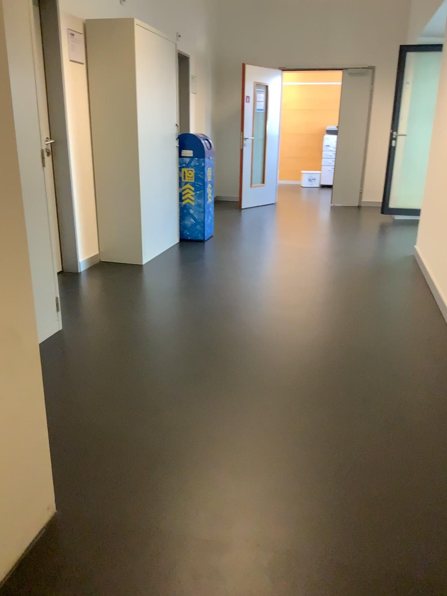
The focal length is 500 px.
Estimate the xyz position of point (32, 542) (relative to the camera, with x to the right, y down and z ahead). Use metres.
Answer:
(-0.52, 0.69, 1.36)

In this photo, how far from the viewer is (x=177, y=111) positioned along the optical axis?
4902 millimetres

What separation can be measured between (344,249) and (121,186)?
2.22m

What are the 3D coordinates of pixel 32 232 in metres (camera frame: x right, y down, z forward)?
(-0.50, -0.16, 1.31)

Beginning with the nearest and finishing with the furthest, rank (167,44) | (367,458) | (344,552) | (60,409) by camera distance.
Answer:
(344,552)
(367,458)
(60,409)
(167,44)

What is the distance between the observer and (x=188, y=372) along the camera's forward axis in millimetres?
2377

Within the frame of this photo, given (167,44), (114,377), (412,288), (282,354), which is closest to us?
(114,377)

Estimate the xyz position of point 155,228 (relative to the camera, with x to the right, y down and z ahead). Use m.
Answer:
(-0.60, -0.57, 4.47)

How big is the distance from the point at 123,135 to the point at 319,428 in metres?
2.96

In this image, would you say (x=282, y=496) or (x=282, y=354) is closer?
(x=282, y=496)

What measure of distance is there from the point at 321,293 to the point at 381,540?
2272 mm

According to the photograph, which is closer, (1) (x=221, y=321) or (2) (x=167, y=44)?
(1) (x=221, y=321)

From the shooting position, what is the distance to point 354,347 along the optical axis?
2697 millimetres

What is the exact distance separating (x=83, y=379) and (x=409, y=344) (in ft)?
5.68

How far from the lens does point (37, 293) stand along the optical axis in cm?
195

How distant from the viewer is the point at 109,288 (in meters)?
3.60

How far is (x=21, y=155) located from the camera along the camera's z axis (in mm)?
1167

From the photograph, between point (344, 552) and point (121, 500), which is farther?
point (121, 500)

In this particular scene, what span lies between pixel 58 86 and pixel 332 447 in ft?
10.5

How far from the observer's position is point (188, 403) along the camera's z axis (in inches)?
83.0

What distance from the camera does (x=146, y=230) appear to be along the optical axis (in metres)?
4.23

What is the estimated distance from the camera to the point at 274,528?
1447 millimetres

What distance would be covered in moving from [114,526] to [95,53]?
357 cm
